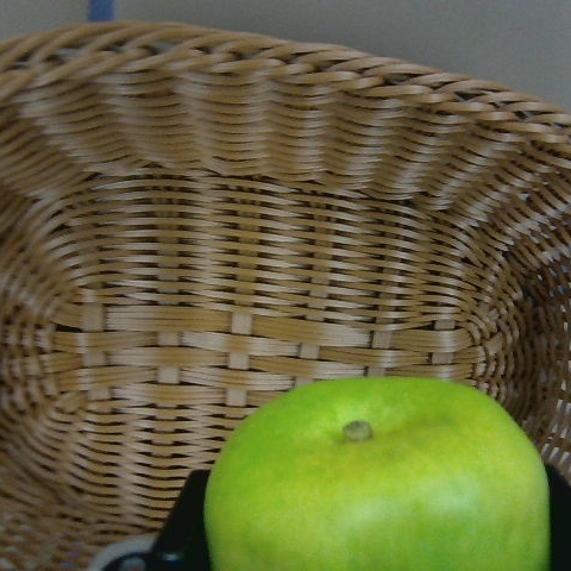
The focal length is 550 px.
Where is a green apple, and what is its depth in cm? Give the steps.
Pixel: (351, 475)
Endpoints: (211, 474), (545, 474)
Size in the image = 545 - 211 = 334 px
Actual size ≈ 8.5 cm
Depth = focal length × actual size / size in the image = 550 × 8.5 / 334 = 14.0 cm
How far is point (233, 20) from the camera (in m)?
0.24
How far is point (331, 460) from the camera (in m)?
0.14
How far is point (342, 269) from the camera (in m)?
0.26
